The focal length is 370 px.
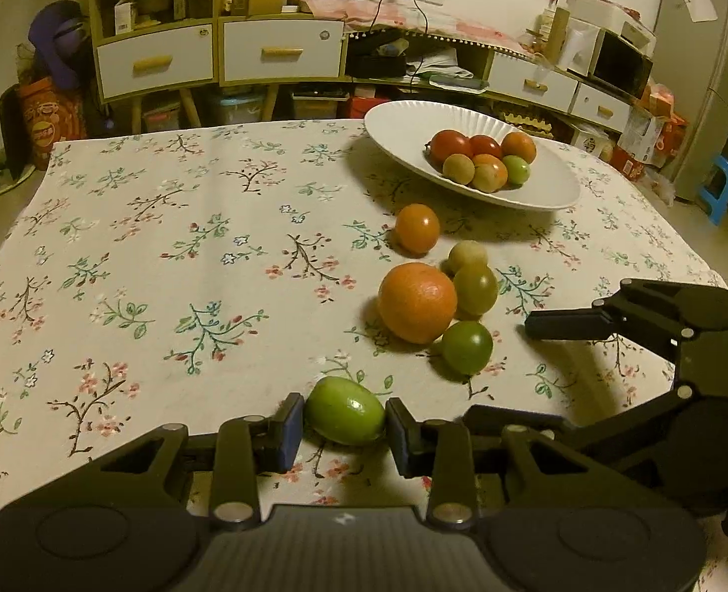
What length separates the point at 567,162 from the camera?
1.437ft

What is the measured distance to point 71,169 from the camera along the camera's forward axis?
273mm

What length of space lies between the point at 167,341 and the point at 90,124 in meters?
1.297

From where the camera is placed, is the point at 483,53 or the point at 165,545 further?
the point at 483,53

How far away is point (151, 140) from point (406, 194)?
10.48 inches

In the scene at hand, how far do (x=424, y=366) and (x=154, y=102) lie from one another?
120.7cm

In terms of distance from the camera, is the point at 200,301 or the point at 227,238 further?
the point at 227,238

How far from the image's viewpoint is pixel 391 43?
96.9cm

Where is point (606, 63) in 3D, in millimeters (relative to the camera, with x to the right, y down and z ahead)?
(1052, -1015, 1100)

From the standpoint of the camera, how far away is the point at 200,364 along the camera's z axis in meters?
0.166

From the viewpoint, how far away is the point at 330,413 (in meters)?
0.137

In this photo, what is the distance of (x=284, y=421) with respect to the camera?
0.111 meters

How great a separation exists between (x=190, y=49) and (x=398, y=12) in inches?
26.04

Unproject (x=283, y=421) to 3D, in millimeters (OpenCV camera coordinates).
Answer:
(-25, 39, 111)

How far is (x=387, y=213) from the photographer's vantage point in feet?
0.901

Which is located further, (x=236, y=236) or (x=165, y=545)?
(x=236, y=236)

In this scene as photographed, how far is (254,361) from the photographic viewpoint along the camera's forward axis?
0.566 ft
